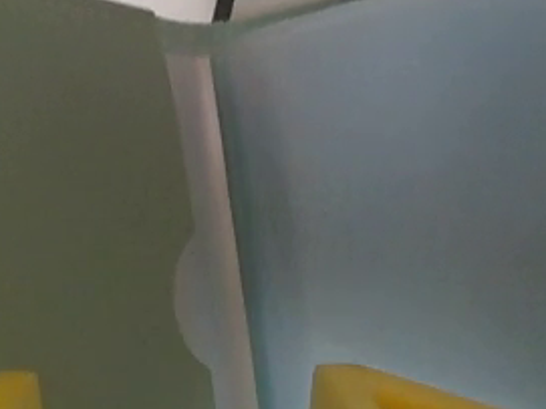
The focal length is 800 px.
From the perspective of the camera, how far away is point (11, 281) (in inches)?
4.05

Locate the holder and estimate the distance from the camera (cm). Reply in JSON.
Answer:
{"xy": [41, 230], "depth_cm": 10.8}

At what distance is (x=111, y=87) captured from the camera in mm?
125

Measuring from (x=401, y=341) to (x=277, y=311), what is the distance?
0.076ft

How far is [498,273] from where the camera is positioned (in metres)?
0.136

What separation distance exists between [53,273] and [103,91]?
31 millimetres

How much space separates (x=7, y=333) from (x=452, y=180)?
78 millimetres

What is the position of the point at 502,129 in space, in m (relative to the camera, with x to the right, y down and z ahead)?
(0.038, -0.013, 0.138)

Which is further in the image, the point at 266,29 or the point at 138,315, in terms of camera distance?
the point at 266,29

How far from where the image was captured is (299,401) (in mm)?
149

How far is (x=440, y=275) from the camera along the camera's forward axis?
5.51 inches

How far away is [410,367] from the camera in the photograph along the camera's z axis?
14.0 cm

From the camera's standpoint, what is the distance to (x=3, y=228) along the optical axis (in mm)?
103

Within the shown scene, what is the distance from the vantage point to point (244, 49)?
156 mm

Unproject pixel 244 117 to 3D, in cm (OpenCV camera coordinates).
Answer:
(-0.6, -1.7, 15.5)

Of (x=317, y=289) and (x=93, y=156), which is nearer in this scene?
(x=93, y=156)

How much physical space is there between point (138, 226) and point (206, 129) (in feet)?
0.107

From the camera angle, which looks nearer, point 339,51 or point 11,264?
point 11,264
